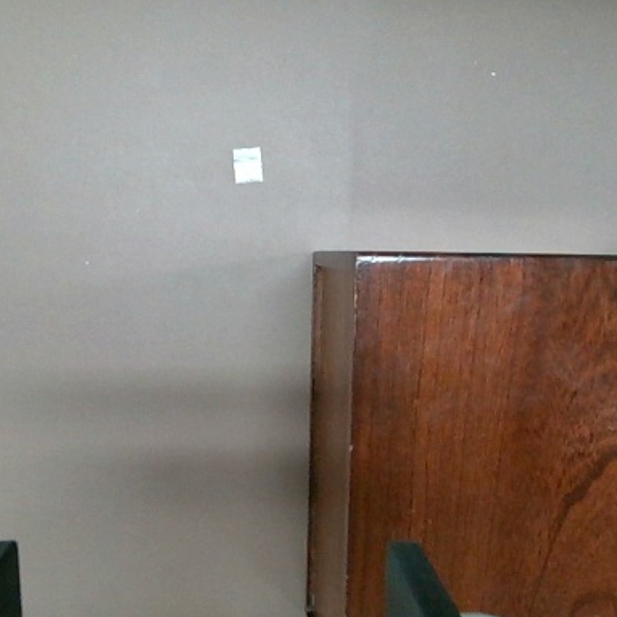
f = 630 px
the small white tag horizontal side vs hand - right
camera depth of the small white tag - 0.544 m
